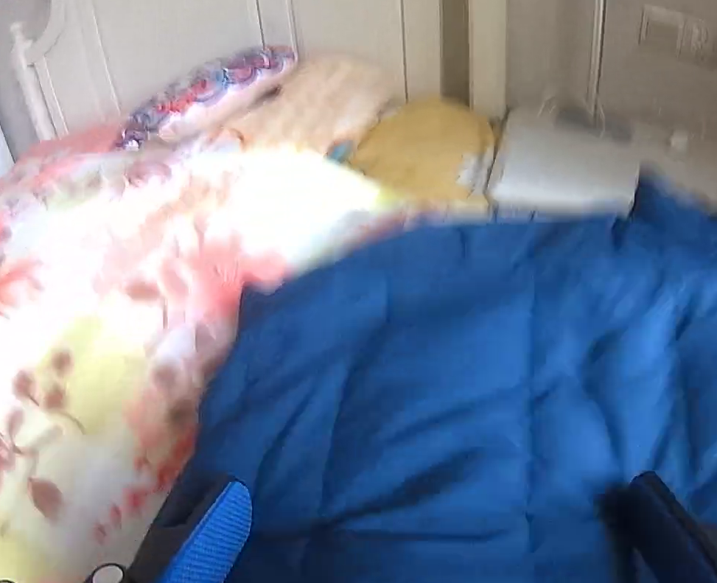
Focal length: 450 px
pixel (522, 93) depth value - 0.796 metres
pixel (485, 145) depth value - 0.698 metres
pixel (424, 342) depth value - 0.140 metres
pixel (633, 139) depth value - 0.659 metres
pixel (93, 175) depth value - 0.294 metres
